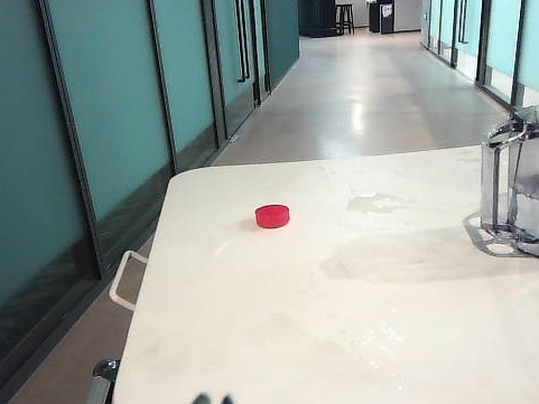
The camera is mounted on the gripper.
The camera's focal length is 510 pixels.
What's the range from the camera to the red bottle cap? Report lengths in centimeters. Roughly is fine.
Looking through the camera, the red bottle cap is about 48 centimeters away.

